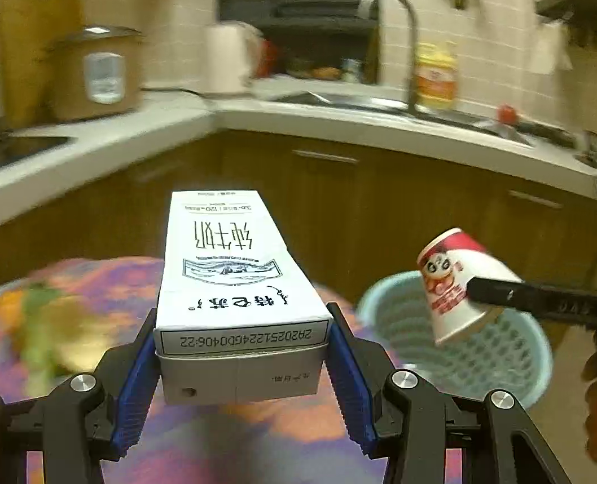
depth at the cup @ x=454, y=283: 9.8 inches
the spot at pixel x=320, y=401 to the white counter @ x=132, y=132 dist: 21.9 inches
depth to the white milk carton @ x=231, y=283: 4.5 inches
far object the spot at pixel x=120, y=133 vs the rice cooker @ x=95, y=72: the rice cooker @ x=95, y=72
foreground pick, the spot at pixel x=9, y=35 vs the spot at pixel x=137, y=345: the spot at pixel x=137, y=345
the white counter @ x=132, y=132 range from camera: 22.2 inches
